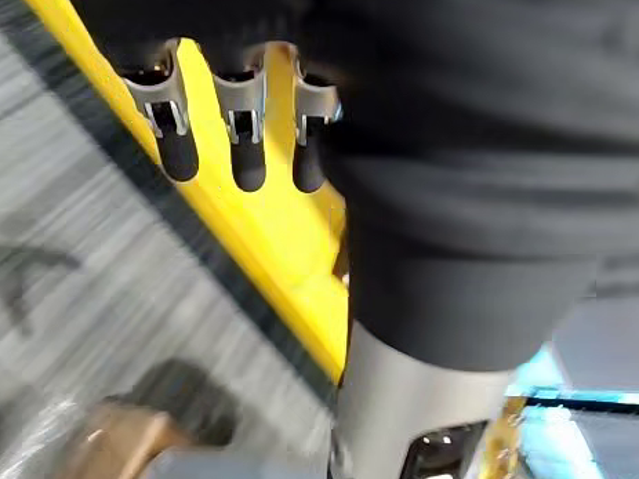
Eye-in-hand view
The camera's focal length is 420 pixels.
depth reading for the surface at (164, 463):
41.9 centimeters
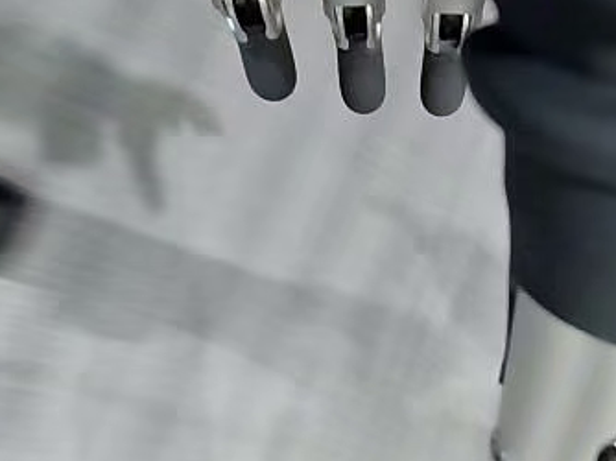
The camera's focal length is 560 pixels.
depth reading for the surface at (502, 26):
6.2 centimeters
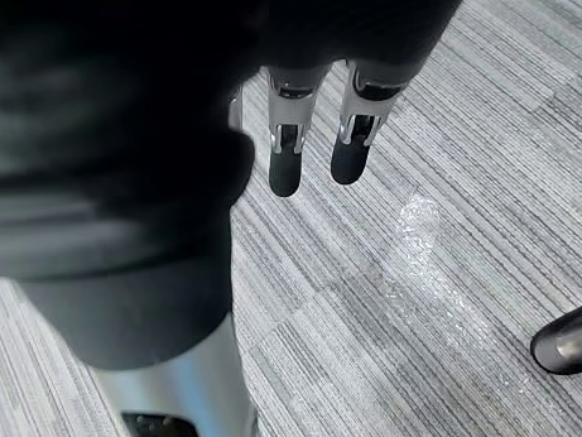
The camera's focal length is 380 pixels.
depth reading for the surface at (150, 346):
6.4 centimeters
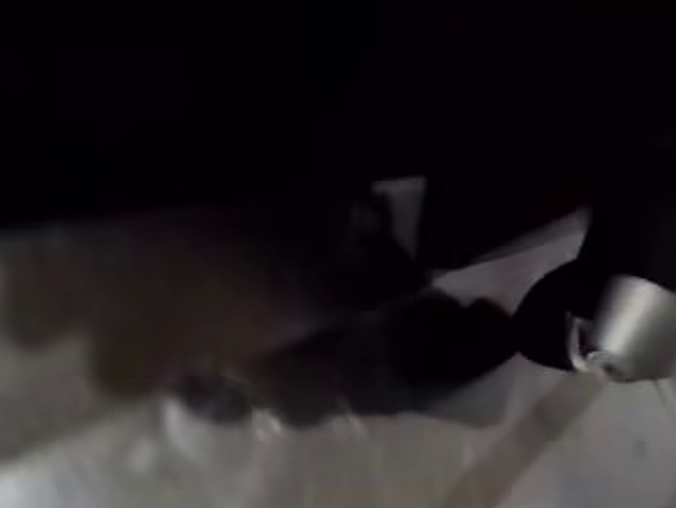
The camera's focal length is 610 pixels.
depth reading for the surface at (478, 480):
14.1 centimeters
